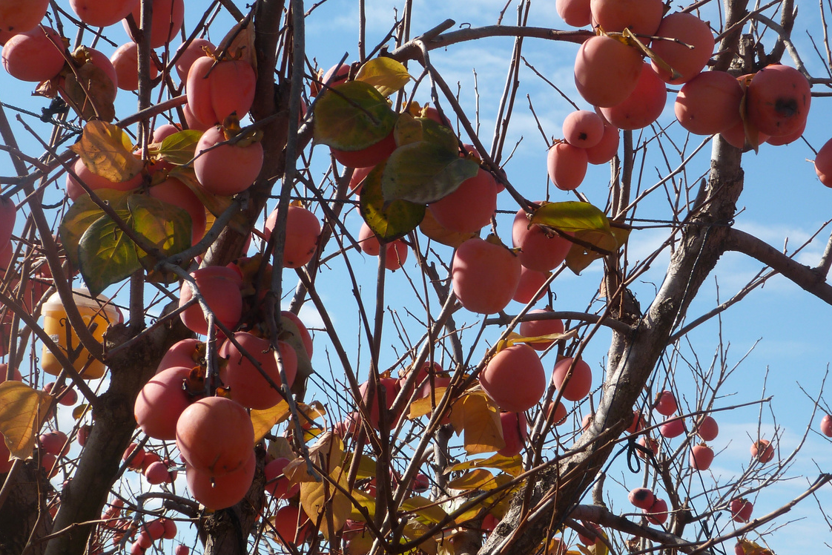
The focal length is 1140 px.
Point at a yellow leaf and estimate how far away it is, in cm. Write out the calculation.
Position in the image: (19, 415)
Edges: (13, 379), (24, 459)
Size in pixels = √((24 - 13)² + (459 - 379)²) = 81 px
Real size ≈ 6.9 cm
Depth = focal length · real size / size in pixels = 1140 · 6.9 / 81 = 97.1 cm
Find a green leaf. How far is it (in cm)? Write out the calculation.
Position in the image: (425, 173)
Edges: (383, 179), (479, 165)
Size in pixels = √((479 - 383)² + (179 - 165)²) = 97 px
Real size ≈ 7.3 cm
Depth = focal length · real size / size in pixels = 1140 · 7.3 / 97 = 85.8 cm
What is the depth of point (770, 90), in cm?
105.5
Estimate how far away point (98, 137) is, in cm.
85.8
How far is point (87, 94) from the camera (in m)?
1.030
